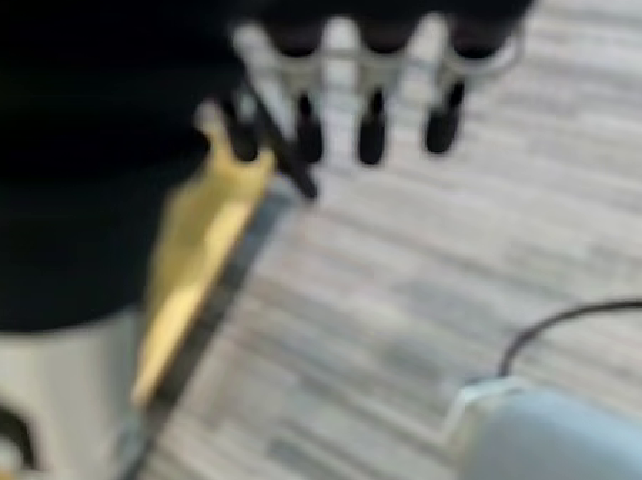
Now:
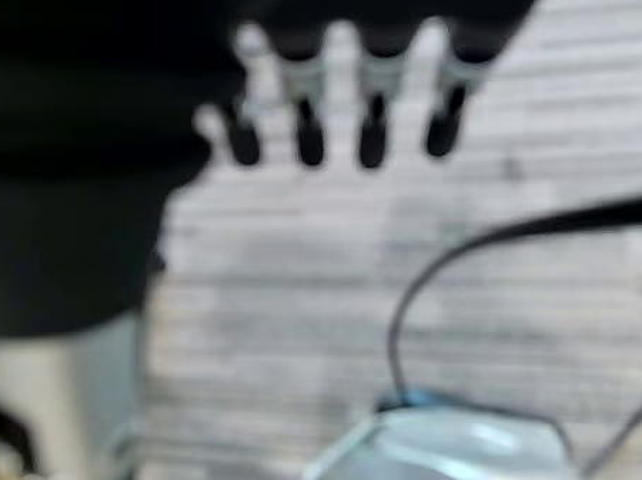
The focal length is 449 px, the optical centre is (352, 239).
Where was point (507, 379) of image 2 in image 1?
[612, 414]
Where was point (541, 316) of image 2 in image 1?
out of view
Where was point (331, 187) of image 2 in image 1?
[493, 173]
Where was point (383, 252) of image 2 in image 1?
[524, 251]
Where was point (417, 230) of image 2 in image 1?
[567, 241]
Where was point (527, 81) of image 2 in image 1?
out of view
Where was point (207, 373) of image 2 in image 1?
[327, 298]
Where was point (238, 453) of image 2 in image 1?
[334, 375]
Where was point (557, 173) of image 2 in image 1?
out of view
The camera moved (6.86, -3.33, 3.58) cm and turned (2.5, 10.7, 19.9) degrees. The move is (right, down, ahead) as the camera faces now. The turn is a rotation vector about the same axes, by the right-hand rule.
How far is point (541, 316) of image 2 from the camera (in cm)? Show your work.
Same point in image 1: out of view, so can't triangulate
Estimated depth: about 51.5 cm
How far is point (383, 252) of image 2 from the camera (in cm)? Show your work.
Same point in image 1: (524, 251)
Lens distortion: small
Corrected for the turn = (524, 251) rotated by (-2.5, -10.7, -19.9) degrees = (432, 227)
Disparity in x = 432 - 383 = 49 px
Pixels from centre = 432 - 352 = 80 px
Depth = (focal length * move right - pixels from centre * move ahead) / disparity = (449 * 6.86 - 80 * 3.58) / 49 = (3080.14 - 286.4) / 49 = 2793.74 / 49 = 57.0 cm
